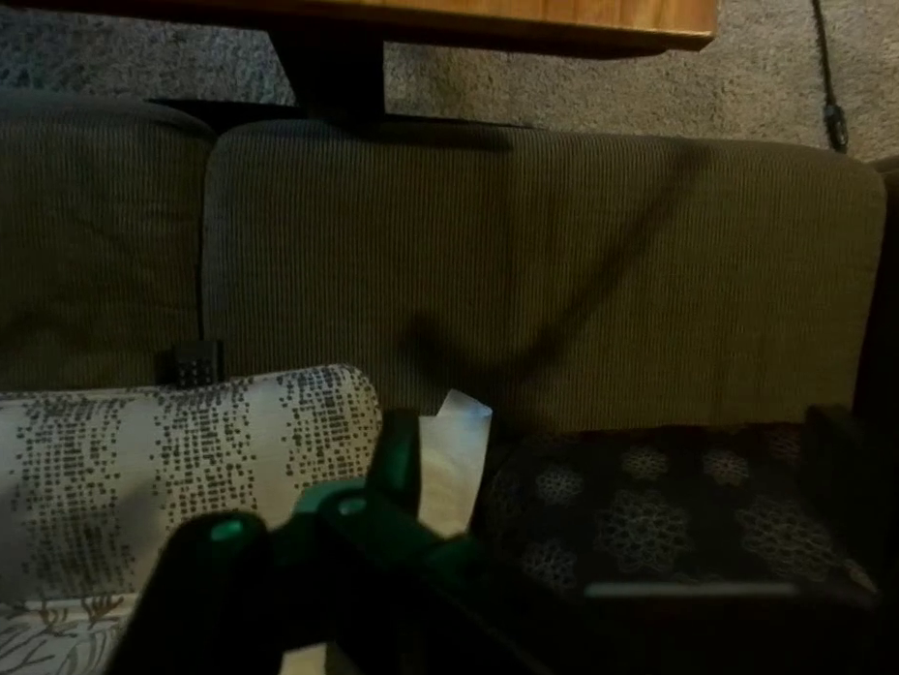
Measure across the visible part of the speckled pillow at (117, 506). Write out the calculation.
True size ≈ 19.6 cm
Endpoints: (111, 390), (122, 593)
Size in pixels = √((122 - 111)² + (593 - 390)²) = 203 px
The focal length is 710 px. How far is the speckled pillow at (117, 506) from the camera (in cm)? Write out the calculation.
Depth = focal length · true size / size in pixels = 710 · 19.6 / 203 = 68.6 cm
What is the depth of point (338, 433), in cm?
69.7
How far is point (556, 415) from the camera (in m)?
0.880
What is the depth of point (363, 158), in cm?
78.1
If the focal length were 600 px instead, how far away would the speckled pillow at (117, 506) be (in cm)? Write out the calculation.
Depth = focal length · true size / size in pixels = 600 · 19.6 / 203 = 57.9 cm
